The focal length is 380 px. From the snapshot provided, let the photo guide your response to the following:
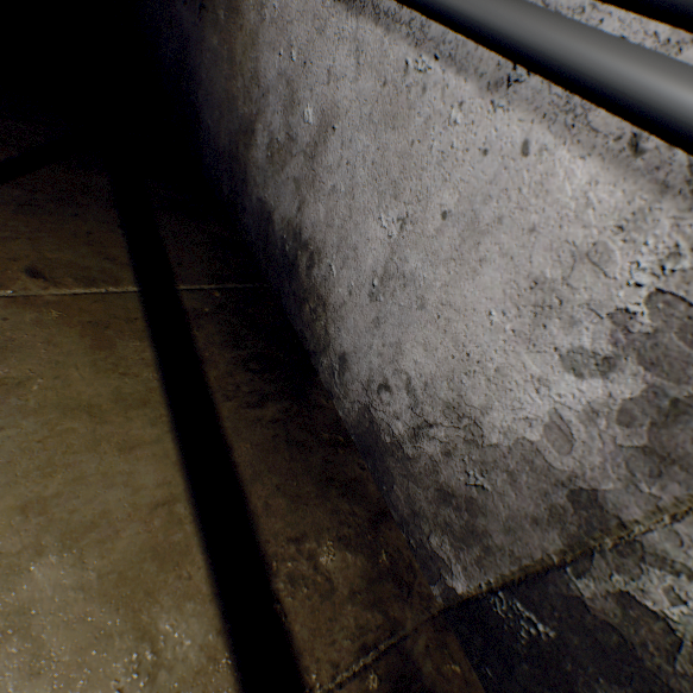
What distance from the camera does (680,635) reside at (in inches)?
22.7

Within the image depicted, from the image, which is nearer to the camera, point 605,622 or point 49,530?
point 605,622

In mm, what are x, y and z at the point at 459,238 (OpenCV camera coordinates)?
(238, -229, 796)

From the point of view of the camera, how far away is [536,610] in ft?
2.52

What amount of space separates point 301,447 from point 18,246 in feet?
3.86

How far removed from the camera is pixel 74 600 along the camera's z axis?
76cm

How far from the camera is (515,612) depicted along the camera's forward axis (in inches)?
32.0

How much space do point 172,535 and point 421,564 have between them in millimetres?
638

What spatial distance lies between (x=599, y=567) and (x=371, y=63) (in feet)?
3.87

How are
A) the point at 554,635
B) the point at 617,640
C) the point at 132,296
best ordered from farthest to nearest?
the point at 132,296, the point at 554,635, the point at 617,640

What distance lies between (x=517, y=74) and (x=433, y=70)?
0.21 m

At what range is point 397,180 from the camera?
921mm

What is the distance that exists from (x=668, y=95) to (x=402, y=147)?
22.1 inches

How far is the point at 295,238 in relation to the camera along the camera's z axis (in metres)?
1.39

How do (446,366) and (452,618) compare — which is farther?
(452,618)

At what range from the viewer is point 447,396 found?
884 mm

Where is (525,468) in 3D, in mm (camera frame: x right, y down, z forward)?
(346, 235, 744)

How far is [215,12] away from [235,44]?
0.26m

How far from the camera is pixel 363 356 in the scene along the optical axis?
44.8 inches

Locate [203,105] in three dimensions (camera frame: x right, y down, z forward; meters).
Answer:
(-0.72, -1.21, 1.87)

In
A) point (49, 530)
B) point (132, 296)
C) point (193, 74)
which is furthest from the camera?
point (193, 74)

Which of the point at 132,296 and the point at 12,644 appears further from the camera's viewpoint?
the point at 132,296

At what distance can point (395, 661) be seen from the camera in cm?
89
